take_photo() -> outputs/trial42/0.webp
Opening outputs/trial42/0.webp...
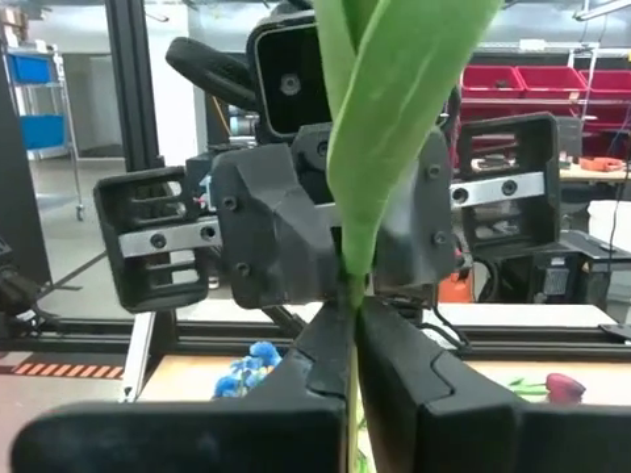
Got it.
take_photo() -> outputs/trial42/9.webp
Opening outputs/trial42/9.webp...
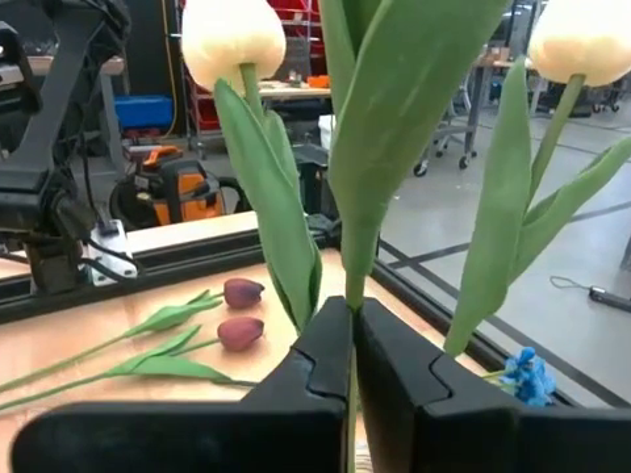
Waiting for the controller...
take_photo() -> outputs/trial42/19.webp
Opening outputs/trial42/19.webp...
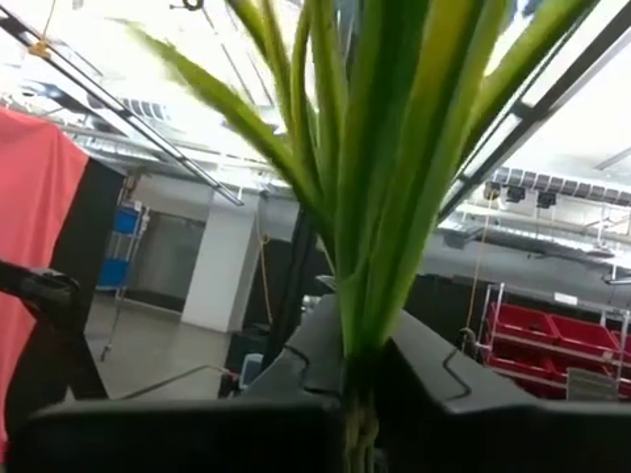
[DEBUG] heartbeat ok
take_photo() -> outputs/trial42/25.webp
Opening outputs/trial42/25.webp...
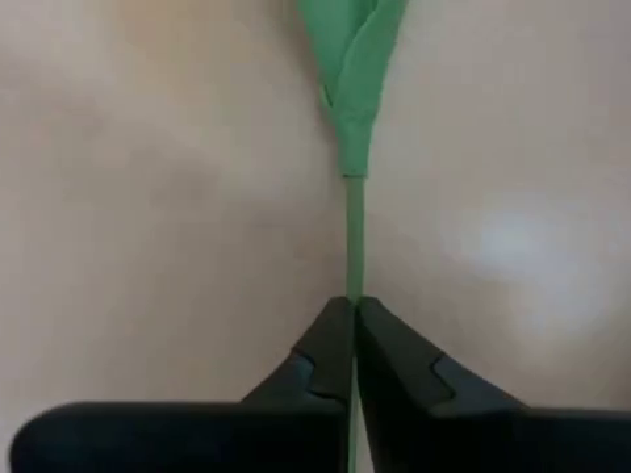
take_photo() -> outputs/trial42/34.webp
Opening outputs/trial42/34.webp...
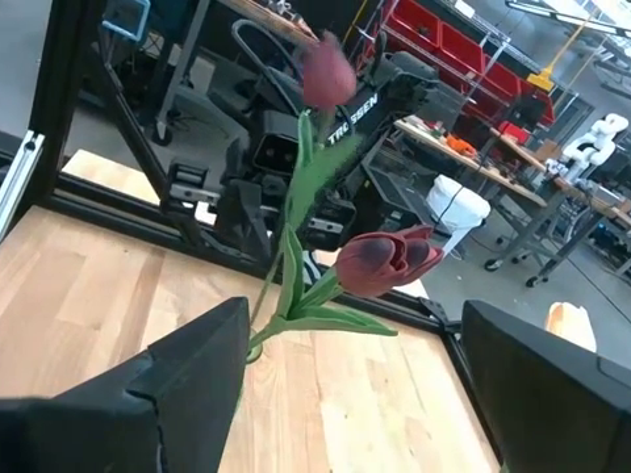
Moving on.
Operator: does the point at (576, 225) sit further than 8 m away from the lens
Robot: no
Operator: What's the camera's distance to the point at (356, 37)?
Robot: Around 4.16 m.
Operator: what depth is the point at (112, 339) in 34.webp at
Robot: It's about 0.47 m away.
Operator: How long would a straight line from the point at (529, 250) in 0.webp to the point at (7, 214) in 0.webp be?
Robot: Close to 2.96 m.
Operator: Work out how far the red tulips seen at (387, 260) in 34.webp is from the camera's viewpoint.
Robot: I'd say 0.22 m.
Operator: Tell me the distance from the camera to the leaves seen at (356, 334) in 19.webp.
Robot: It's 0.08 m away.
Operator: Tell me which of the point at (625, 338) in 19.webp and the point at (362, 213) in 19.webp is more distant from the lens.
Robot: The point at (625, 338) in 19.webp, it's more distant.
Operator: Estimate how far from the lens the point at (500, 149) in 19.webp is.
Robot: Maybe 2.57 m.
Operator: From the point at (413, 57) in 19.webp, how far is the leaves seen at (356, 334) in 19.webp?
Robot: It comes to 0.05 m.
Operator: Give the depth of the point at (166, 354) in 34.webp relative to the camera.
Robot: I'd estimate 0.07 m.
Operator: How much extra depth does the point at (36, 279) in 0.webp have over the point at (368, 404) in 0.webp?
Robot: Estimated 2.66 m.
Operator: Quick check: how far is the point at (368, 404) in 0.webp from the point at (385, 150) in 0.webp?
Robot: approx 0.05 m
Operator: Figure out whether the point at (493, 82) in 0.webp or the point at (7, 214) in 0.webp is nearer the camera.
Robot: It's the point at (7, 214) in 0.webp.
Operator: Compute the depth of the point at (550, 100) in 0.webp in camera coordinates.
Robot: The point at (550, 100) in 0.webp sits about 3.67 m away.
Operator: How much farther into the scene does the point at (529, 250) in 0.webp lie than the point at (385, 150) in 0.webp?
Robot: The gap is 0.10 m.
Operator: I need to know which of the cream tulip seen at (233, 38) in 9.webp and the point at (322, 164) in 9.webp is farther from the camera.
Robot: Looks like the point at (322, 164) in 9.webp.
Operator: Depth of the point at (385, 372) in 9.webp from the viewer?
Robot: It's 0.07 m away.
